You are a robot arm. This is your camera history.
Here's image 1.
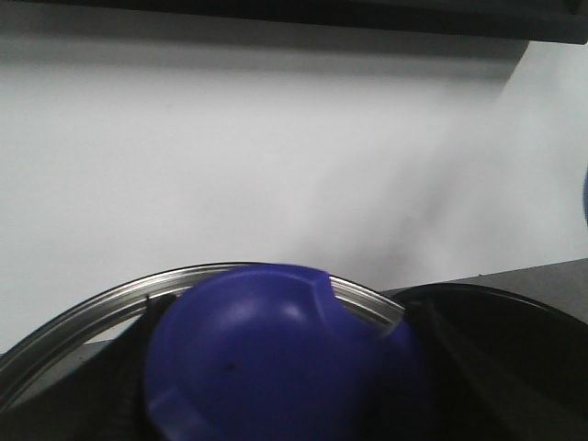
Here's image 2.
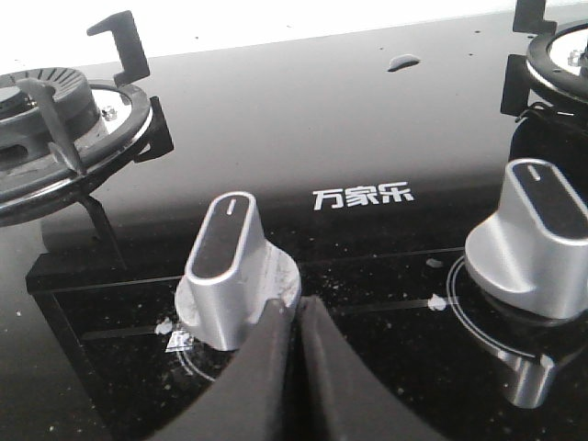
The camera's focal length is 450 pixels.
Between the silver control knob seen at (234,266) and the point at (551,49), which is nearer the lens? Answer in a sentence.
The silver control knob seen at (234,266) is the nearer one.
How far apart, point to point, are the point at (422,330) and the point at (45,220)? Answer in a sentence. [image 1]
The distance is about 36.6 centimetres.
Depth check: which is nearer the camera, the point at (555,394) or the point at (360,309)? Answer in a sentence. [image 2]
The point at (555,394) is closest.
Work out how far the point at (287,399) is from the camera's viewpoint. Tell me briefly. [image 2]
About 8.0 centimetres.
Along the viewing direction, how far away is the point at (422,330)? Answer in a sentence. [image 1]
The point at (422,330) sits about 9.7 centimetres away.
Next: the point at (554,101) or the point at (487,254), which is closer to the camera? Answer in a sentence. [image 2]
The closer one is the point at (487,254).
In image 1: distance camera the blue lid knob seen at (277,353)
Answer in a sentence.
The depth is 10.3 centimetres.
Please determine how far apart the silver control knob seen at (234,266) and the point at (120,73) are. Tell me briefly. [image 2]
27.0 centimetres
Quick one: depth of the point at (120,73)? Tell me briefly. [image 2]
Around 34.5 centimetres.
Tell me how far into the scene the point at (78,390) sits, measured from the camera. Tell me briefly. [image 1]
About 6.8 centimetres.
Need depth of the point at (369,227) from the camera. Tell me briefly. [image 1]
Maybe 50.9 centimetres.
